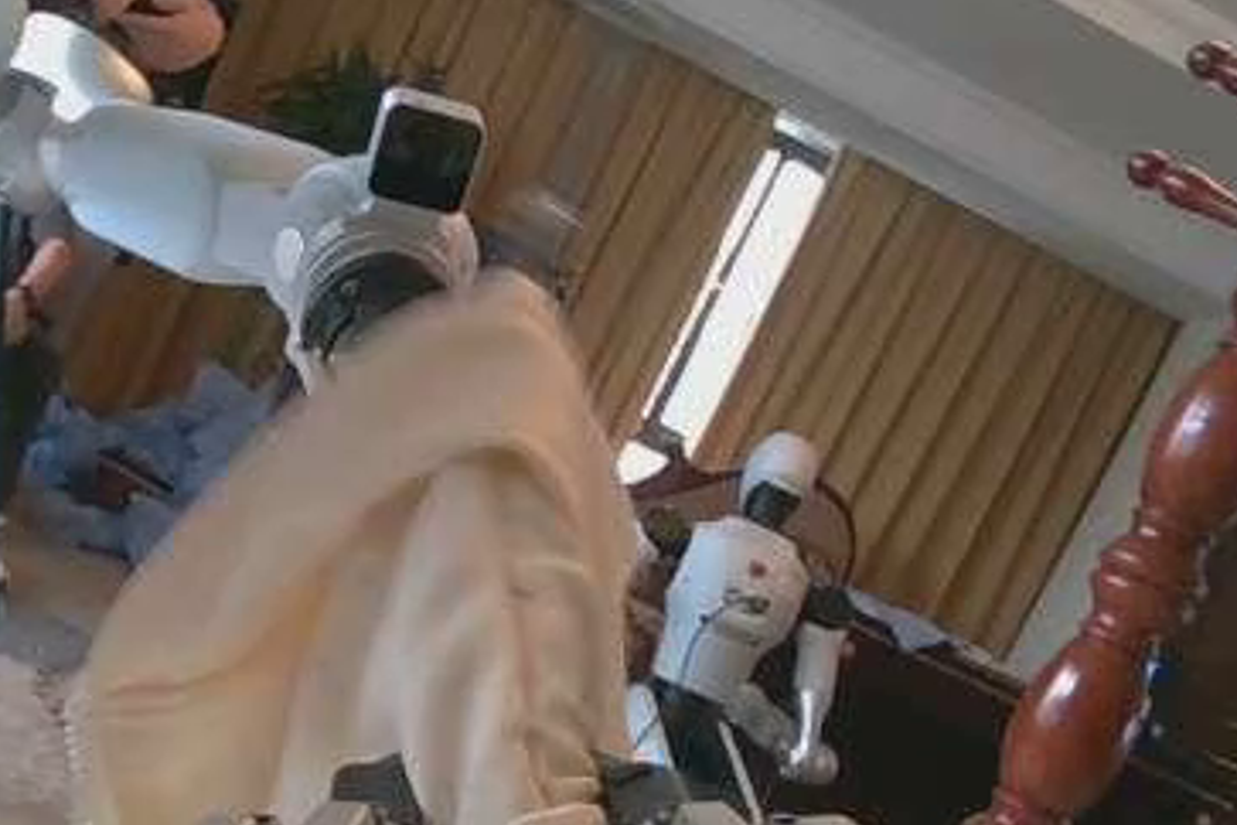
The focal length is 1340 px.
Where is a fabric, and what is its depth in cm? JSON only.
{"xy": [966, 376], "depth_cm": 526.7}
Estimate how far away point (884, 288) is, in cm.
524.7
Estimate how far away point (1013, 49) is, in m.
4.026
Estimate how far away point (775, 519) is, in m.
2.950
